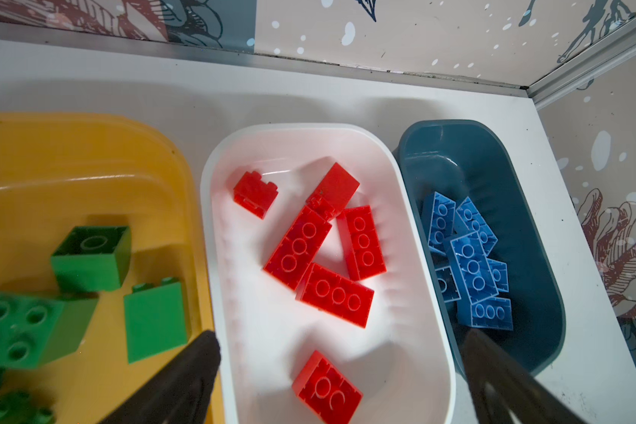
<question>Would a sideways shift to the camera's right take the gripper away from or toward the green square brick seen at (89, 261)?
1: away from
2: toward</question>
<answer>1: away from</answer>
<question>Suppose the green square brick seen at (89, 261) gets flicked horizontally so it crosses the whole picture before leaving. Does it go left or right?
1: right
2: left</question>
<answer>1: right</answer>
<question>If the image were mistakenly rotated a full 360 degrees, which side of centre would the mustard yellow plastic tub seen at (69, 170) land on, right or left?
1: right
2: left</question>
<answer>2: left</answer>
